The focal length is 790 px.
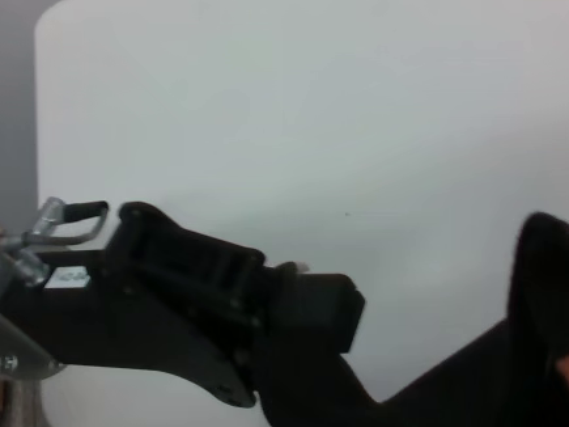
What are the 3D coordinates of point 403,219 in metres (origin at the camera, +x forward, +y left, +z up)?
(0.430, -0.065, -0.003)

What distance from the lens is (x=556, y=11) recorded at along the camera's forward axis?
1.592ft

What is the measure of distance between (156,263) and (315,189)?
0.258 meters

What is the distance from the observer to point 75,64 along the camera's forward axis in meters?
0.615

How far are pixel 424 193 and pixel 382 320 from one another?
80 millimetres

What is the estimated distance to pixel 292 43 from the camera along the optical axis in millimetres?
547

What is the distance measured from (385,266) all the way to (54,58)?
0.353 m

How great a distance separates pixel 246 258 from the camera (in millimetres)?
209

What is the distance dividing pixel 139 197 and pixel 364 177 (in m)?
0.147

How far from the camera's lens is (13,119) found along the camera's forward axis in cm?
81.7

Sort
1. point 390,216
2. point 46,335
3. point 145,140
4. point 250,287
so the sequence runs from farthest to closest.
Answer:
point 145,140 → point 390,216 → point 46,335 → point 250,287

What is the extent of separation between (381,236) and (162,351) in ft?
0.702

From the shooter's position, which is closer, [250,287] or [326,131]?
[250,287]

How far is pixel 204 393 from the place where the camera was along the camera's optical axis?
0.404m

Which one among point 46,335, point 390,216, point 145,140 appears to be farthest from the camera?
point 145,140

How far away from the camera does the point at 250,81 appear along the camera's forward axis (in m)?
0.538

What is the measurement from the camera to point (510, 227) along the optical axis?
406 millimetres

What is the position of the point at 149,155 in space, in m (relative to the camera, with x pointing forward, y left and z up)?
(0.525, 0.090, 0.039)

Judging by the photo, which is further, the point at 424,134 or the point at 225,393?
the point at 424,134

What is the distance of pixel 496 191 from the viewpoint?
0.422 metres

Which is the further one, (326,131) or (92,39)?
(92,39)

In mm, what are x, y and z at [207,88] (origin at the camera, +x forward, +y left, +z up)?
(547, 54, 87)

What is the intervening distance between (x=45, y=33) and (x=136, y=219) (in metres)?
0.492
